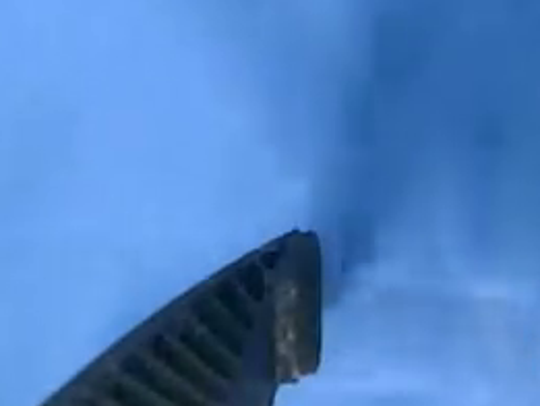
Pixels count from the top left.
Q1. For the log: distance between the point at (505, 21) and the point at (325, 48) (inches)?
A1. 1.2 in or so.

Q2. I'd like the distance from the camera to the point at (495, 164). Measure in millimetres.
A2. Looks like 162 mm.

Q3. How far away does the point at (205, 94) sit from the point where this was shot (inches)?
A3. Maybe 6.3 in.

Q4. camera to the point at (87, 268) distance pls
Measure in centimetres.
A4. The depth is 16.9 cm.

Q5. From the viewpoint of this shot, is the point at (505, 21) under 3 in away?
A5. no

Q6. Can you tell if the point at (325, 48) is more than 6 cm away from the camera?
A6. yes

